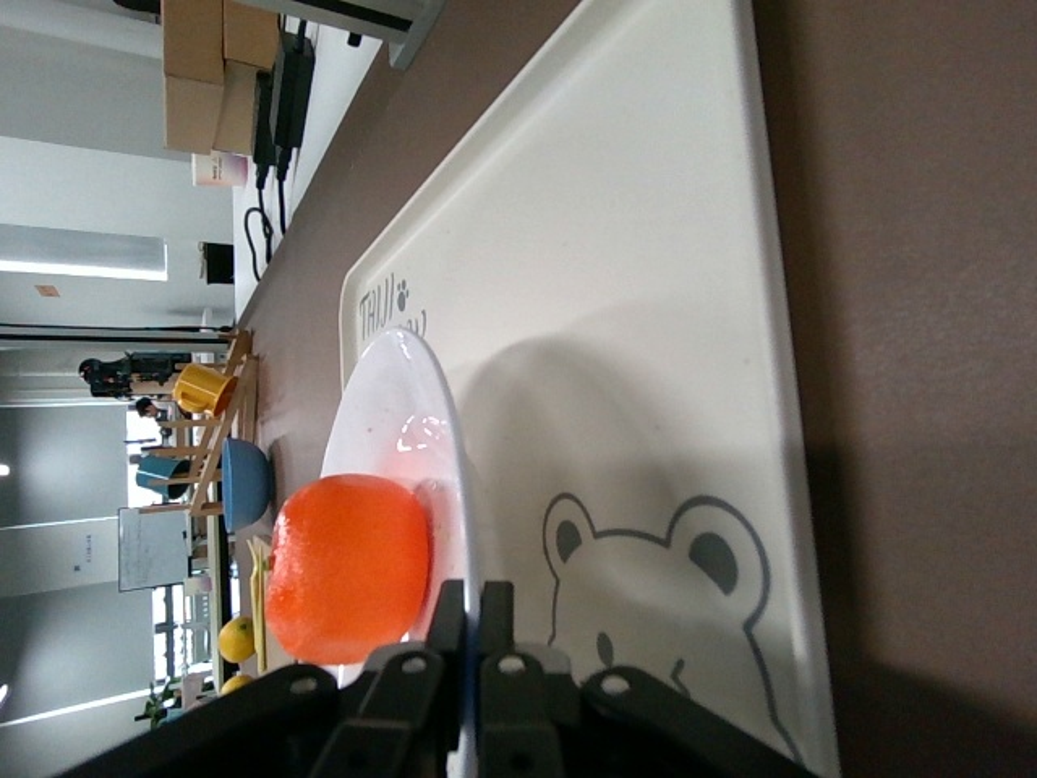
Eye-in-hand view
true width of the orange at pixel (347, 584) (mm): 56
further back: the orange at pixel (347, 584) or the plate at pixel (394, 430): plate
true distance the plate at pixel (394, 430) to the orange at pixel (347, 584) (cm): 7
